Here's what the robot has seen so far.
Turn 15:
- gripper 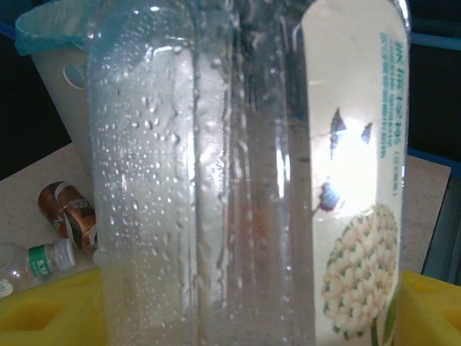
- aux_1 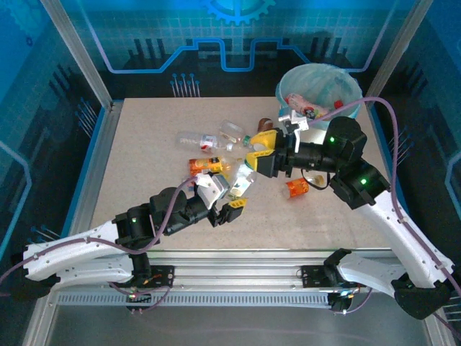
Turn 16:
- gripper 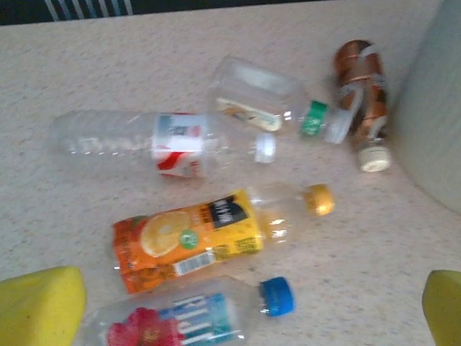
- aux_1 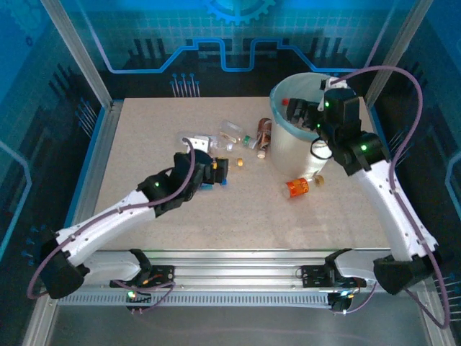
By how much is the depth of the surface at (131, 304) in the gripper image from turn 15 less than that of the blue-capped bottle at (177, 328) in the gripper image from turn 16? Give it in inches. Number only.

7.4

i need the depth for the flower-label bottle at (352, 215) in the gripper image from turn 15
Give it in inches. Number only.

2.4

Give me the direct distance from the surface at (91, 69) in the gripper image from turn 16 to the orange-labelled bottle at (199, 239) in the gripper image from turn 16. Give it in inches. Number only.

12.4

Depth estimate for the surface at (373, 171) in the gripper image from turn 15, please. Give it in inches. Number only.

2.4

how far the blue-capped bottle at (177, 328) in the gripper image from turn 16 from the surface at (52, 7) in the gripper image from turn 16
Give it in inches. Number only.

19.4

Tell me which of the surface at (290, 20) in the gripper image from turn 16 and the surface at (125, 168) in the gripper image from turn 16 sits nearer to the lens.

surface at (125, 168) in the gripper image from turn 16

